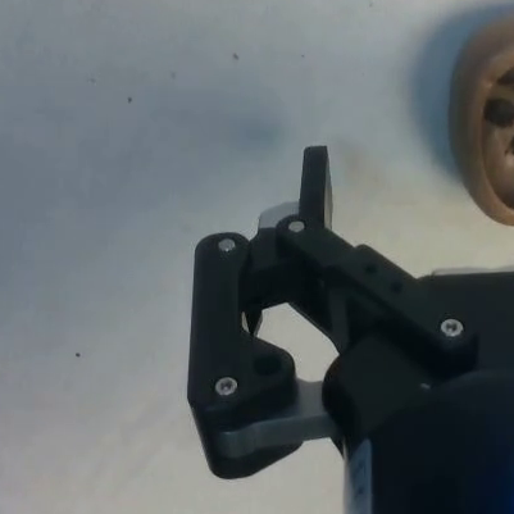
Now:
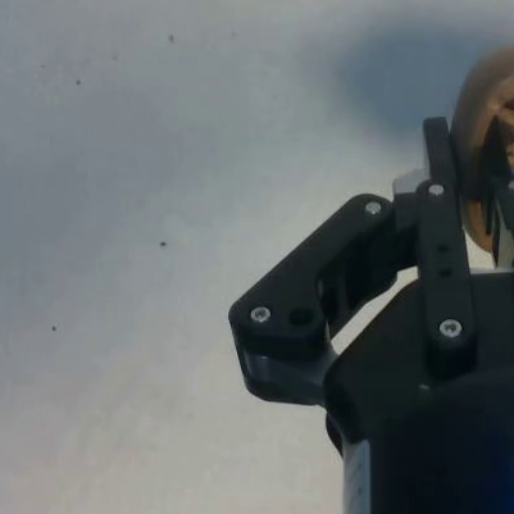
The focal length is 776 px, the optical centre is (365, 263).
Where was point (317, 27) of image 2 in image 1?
[396, 53]
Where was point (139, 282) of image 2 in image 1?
[173, 309]
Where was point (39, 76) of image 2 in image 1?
[88, 91]
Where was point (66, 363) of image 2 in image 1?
[86, 389]
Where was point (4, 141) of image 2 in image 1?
[43, 159]
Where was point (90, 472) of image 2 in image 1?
[101, 498]
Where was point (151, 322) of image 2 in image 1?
[182, 350]
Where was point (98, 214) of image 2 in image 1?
[137, 238]
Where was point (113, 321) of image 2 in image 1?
[142, 348]
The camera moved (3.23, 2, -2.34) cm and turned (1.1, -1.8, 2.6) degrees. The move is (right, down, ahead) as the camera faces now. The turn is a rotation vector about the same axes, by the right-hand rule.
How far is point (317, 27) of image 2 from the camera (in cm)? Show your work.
In image 1: (396, 53)
Lens distortion: small
With the camera's turn undone = (396, 53) rotated by (-1.1, 1.8, -2.6) degrees = (411, 67)
Disparity in x = 411 - 317 = 94 px
Pixels from centre = 411 - 365 = 46 px
Depth = (focal length * move right - pixels from centre * move ahead) / disparity = (776 * 3.23 - 46 * (-2.34)) / 94 = (2506.48 - (-107.64)) / 94 = 2614.12 / 94 = 27.8 cm
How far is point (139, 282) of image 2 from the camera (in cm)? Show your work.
In image 1: (173, 309)
Lens distortion: small
With the camera's turn undone = (173, 309) rotated by (-1.1, 1.8, -2.6) degrees = (201, 332)
Disparity in x = 201 - 139 = 62 px
Pixels from centre = 201 - 365 = -164 px
Depth = (focal length * move right - pixels from centre * move ahead) / disparity = (776 * 3.23 - (-164) * (-2.34)) / 62 = (2506.48 - 383.76) / 62 = 2122.72 / 62 = 34.2 cm
